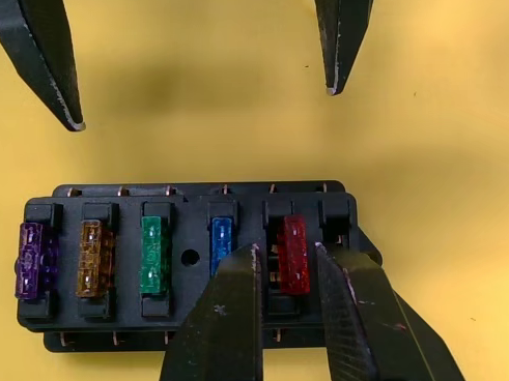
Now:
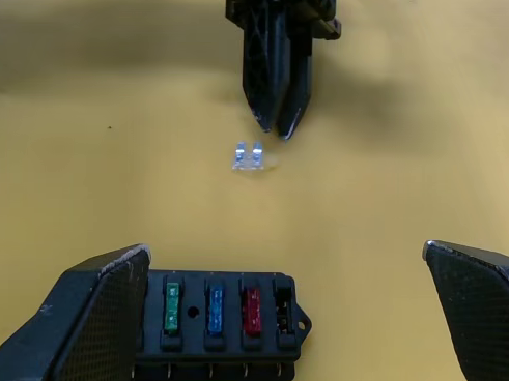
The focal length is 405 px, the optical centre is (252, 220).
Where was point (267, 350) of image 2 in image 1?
[309, 315]
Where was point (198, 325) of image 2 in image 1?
[204, 274]
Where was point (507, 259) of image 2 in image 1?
on the gripper
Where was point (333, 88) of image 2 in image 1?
out of view
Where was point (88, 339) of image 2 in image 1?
on the gripper
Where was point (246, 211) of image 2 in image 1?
[284, 79]
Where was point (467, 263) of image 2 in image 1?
on the gripper
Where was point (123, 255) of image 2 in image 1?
on the gripper
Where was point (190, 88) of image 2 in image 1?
out of view
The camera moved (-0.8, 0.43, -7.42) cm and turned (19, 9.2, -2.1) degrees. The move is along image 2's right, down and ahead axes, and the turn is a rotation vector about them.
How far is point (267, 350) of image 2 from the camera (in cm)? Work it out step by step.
Match in image 1: (309, 315)
Lens distortion: small
Corrected for the turn = (309, 315) rotated by (-19, -9.2, 2.1) degrees = (240, 475)
Parallax in y = 475 - 350 = 125 px
Pixels from centre = 475 - 220 = 255 px
Depth = (focal length × move down - pixels from centre × move ahead) / parallax = (405 × 0.43 - 255 × (-7.42)) / 125 = (174.15 - (-1892.1)) / 125 = 2066.25 / 125 = 16.5 cm
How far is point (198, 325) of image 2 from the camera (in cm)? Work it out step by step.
Match in image 1: (204, 274)
Lens distortion: small
Corrected for the turn = (204, 274) rotated by (-19, -9.2, 2.1) degrees = (121, 424)
Parallax in y = 424 - 325 = 99 px
Pixels from centre = 424 - 220 = 204 px
Depth = (focal length × move down - pixels from centre × move ahead) / parallax = (405 × 0.43 - 204 × (-7.42)) / 99 = (174.15 - (-1513.68)) / 99 = 1687.83 / 99 = 17.0 cm
